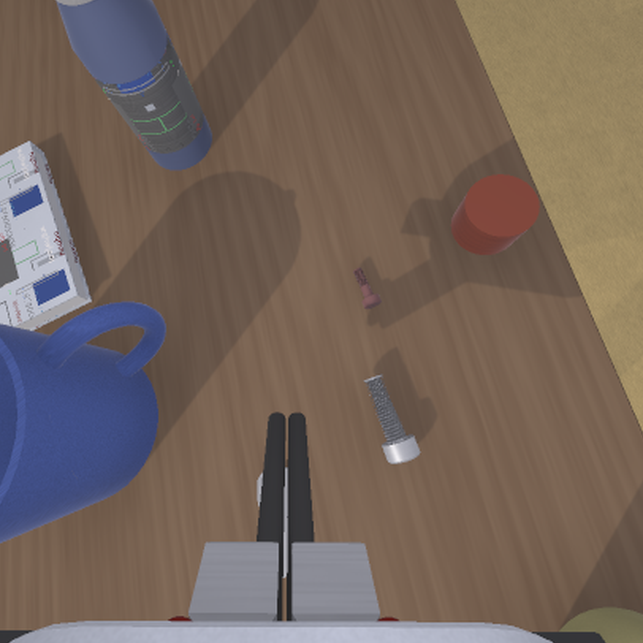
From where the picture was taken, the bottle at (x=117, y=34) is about 13.5 cm away.
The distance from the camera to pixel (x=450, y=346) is 17.6 cm.
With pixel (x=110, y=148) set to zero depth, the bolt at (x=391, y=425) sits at -5.9 cm.
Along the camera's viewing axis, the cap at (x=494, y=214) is 17.0 cm out.
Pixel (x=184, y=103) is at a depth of 17.6 cm.
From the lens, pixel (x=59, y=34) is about 24.1 cm away.
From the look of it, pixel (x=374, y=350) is 17.6 cm from the camera.
